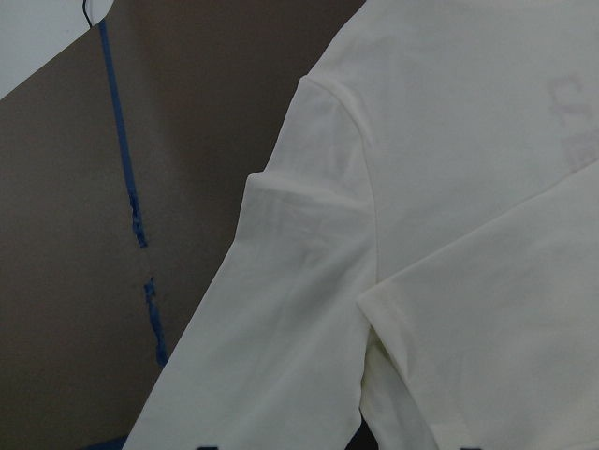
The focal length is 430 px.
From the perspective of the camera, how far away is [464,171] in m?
0.260

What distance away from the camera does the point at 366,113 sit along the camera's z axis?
0.969 ft

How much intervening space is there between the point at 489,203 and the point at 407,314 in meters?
0.080

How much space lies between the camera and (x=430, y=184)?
0.875 feet

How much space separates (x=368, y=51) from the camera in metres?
0.305

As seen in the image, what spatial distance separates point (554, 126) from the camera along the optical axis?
0.243 metres

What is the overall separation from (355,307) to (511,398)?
0.098 metres

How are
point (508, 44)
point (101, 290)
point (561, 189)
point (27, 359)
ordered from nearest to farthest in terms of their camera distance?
point (561, 189) → point (508, 44) → point (101, 290) → point (27, 359)

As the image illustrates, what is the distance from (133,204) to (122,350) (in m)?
0.123

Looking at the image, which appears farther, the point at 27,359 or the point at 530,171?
the point at 27,359

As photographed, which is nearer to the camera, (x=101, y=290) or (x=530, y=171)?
(x=530, y=171)

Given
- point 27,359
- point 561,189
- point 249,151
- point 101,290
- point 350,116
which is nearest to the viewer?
point 561,189

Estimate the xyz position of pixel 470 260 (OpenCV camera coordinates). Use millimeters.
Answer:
(98, 21, 249)

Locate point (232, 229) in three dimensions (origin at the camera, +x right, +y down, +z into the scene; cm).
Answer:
(-5.2, 0.4, 32.9)

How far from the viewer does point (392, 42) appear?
0.975ft

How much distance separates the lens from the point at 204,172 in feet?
1.153

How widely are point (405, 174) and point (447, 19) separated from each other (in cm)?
10.7

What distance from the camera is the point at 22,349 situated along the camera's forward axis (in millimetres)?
414

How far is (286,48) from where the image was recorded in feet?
1.105

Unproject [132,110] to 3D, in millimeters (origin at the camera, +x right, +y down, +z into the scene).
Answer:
(-157, -106, 404)

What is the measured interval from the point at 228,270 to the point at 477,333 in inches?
6.85

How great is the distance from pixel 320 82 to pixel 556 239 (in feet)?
0.613

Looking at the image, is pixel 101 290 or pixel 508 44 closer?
pixel 508 44
